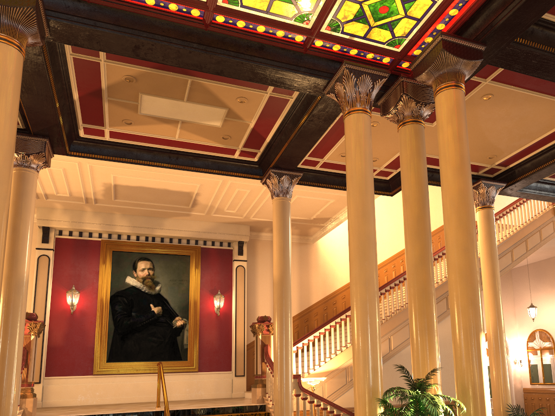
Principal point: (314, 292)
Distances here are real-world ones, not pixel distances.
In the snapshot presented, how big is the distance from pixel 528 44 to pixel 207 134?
16.5 feet

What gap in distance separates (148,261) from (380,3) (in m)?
9.20

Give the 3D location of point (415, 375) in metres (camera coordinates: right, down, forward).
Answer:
(1.26, 1.04, 5.83)

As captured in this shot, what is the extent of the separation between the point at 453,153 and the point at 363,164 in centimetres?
110

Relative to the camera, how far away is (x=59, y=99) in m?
6.67

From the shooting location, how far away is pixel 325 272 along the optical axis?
1476 centimetres

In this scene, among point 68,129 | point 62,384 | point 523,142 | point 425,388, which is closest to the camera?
point 425,388

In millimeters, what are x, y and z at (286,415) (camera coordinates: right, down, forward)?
(-462, 2153, 8226)

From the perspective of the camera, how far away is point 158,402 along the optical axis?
9309 millimetres

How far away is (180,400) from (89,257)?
4377mm

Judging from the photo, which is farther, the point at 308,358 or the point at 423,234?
the point at 308,358

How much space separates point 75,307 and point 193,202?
3934 mm

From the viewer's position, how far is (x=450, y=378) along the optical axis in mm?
11313

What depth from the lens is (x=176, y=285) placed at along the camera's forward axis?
12.7 metres

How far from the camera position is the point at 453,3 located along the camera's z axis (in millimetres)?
5382

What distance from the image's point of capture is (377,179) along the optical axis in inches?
400

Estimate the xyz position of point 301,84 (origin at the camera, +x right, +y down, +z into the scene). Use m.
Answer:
(-0.22, -2.78, 6.31)

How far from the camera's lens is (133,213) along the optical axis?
12.1 m

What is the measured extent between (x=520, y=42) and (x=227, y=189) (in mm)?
6825

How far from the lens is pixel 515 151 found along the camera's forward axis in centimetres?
915

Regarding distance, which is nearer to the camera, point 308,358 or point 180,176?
point 180,176

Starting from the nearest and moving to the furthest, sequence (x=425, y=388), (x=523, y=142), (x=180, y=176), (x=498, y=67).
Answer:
(x=425, y=388)
(x=498, y=67)
(x=523, y=142)
(x=180, y=176)

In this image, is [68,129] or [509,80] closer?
[509,80]
